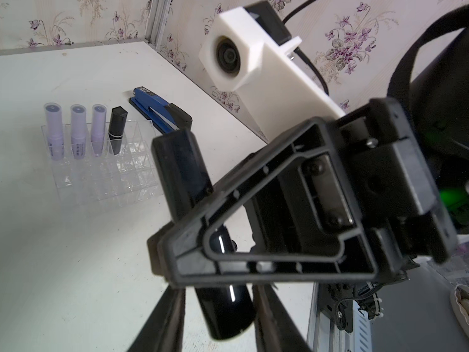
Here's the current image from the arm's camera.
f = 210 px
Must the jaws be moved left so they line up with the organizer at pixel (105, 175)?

Yes.

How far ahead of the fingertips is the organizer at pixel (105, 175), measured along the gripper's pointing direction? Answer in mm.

233 mm.

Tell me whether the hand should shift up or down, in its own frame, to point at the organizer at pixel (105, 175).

Down.

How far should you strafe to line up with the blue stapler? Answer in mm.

Left by 102 mm.

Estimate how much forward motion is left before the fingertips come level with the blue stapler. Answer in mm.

371 mm.

